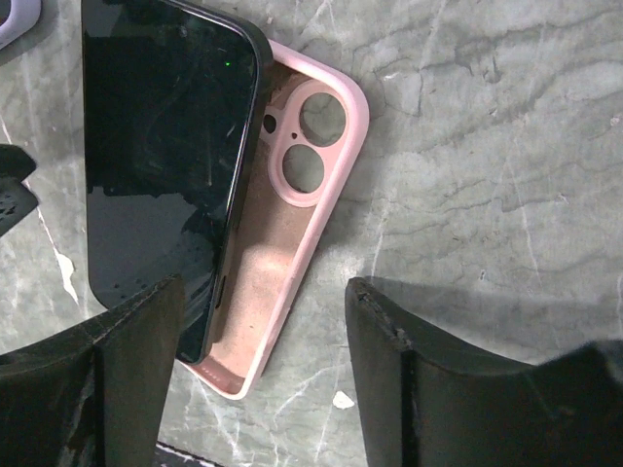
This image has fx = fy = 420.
The spot at column 350, row 425 is at a depth of 7.3 inches.
The depth of the spot at column 82, row 305 exceeds that of the spot at column 345, row 126 by 4.7 inches.
The camera is separated from the spot at column 49, row 103 by 7.5 inches.
The spot at column 70, row 193 sits 8.2 inches from the camera.
